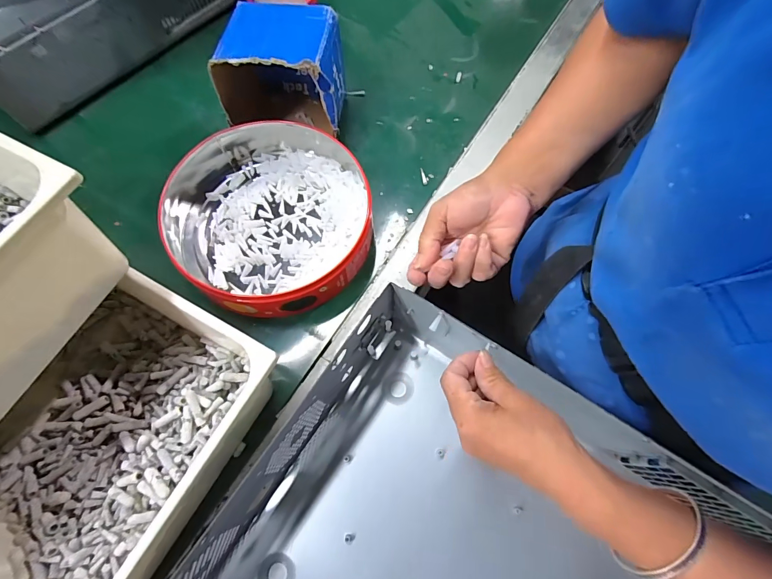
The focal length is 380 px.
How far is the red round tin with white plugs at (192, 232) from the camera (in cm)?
48.6
